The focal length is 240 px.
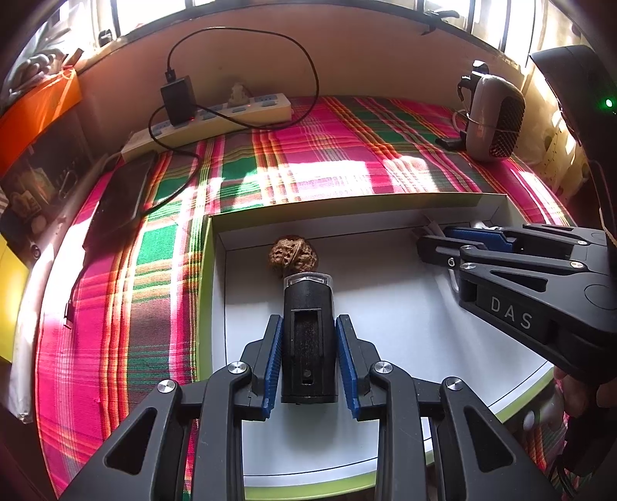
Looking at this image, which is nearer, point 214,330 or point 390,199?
point 214,330

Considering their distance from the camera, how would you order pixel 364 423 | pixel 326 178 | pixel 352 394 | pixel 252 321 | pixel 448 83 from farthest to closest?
pixel 448 83
pixel 326 178
pixel 252 321
pixel 364 423
pixel 352 394

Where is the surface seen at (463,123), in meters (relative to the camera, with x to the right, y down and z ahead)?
(0.313, -0.281, 0.344)

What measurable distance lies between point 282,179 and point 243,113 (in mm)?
149

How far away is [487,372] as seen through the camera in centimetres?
10.8

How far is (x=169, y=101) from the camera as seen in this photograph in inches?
8.93

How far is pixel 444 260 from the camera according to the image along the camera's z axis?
126 millimetres

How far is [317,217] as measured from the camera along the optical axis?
148 mm

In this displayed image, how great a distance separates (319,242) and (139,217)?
0.547 feet

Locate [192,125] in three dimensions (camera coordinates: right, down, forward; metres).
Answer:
(-0.156, -0.184, 0.253)

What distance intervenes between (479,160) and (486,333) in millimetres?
257

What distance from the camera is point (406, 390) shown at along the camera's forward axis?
6.4 centimetres

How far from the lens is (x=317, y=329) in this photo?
107 millimetres

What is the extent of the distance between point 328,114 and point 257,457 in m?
0.392

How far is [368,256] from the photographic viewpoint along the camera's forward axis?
15.6 centimetres

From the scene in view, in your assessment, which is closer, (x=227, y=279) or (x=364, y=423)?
(x=364, y=423)

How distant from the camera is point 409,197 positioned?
0.478ft

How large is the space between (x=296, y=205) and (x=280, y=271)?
4.0cm

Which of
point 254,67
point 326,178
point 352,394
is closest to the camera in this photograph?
point 352,394

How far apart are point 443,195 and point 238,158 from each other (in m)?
0.201

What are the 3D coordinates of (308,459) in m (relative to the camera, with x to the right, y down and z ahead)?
(0.000, 0.099, 0.088)

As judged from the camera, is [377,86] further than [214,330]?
Yes

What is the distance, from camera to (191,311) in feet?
0.449
